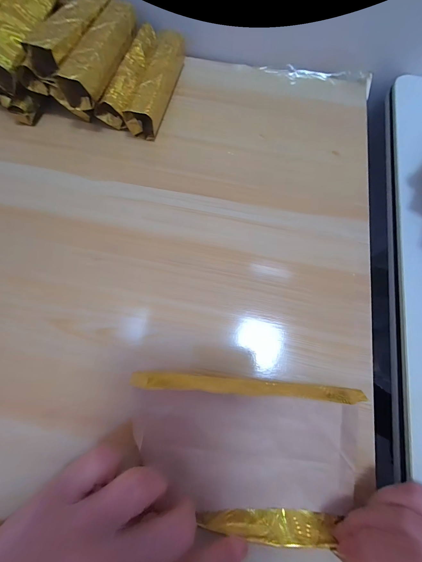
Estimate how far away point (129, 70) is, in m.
0.24
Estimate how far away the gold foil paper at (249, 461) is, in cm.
14.7
